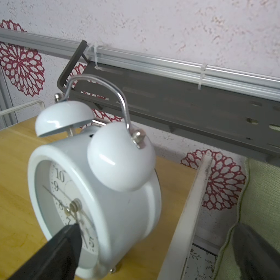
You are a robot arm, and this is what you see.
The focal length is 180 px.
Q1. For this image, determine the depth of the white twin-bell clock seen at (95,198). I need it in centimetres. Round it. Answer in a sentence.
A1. In this image, the depth of the white twin-bell clock seen at (95,198) is roughly 9 centimetres.

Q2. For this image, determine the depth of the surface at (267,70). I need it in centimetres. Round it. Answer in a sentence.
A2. In this image, the depth of the surface at (267,70) is roughly 30 centimetres.

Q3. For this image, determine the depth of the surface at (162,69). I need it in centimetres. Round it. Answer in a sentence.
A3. In this image, the depth of the surface at (162,69) is roughly 35 centimetres.

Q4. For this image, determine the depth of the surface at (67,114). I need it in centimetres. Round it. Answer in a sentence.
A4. In this image, the depth of the surface at (67,114) is roughly 12 centimetres.

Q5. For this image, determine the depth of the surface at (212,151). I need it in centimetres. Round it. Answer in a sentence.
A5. In this image, the depth of the surface at (212,151) is roughly 43 centimetres.

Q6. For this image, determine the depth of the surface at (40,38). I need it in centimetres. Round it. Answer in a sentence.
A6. In this image, the depth of the surface at (40,38) is roughly 48 centimetres.

